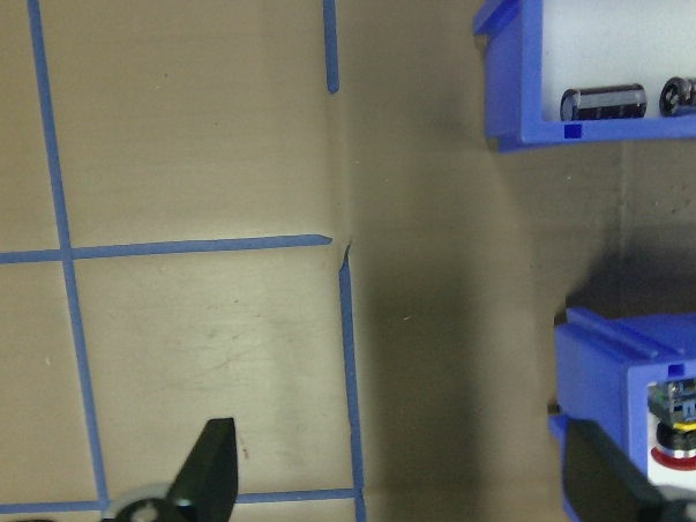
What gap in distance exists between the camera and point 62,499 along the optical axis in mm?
500

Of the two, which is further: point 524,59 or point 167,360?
point 167,360

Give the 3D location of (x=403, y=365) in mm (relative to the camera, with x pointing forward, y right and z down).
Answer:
(474, 49, 93)

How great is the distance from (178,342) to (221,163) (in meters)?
0.163

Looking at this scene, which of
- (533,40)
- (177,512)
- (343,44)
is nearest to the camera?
(177,512)

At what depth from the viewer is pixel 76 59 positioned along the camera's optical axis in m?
0.439

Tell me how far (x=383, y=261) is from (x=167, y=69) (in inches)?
9.44

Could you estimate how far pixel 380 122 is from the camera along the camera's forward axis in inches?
17.43

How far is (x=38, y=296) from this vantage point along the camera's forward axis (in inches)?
18.49

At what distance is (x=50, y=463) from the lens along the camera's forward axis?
0.494m

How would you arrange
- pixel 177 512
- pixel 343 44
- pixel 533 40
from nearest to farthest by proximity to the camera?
pixel 177 512, pixel 533 40, pixel 343 44

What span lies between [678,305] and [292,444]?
0.360 metres

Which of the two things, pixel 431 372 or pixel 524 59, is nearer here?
pixel 524 59

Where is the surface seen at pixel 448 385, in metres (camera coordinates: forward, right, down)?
(0.476, 0.089, 0.110)

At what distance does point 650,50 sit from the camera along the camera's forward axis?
42.2cm

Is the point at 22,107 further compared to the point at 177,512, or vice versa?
the point at 22,107

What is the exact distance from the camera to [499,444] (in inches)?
19.03

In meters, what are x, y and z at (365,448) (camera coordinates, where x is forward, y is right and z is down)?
(0.486, 0.016, 0.171)

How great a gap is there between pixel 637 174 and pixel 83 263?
47.8cm

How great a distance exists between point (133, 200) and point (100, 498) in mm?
281

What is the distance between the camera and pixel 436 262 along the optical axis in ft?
1.508

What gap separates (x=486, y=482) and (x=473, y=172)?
28.0 cm

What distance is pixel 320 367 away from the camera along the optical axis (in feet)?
1.561
